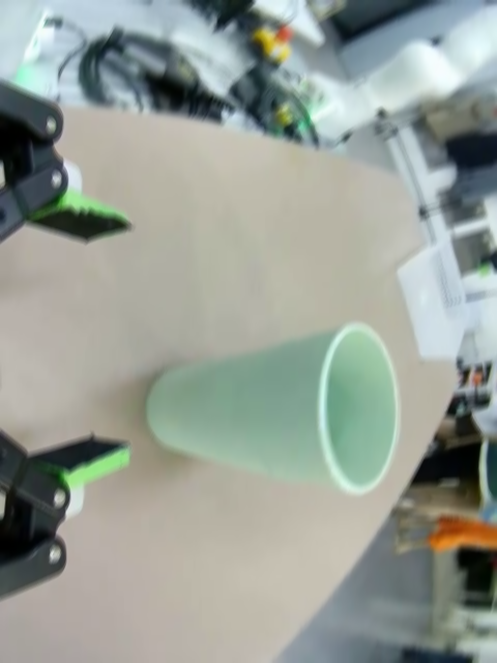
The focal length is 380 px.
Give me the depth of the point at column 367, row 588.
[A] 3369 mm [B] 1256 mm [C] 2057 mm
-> C
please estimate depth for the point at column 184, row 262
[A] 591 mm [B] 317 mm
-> B
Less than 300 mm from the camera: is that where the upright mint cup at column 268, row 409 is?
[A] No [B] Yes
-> B
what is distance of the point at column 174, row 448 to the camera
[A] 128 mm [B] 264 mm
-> B
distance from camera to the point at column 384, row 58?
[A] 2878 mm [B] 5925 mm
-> A
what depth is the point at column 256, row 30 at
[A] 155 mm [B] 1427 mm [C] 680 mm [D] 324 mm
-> C
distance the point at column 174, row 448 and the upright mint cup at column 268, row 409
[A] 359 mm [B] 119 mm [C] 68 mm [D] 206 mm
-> B
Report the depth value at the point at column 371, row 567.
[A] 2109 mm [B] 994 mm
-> A
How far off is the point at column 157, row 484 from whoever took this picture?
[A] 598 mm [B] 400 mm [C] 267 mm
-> C
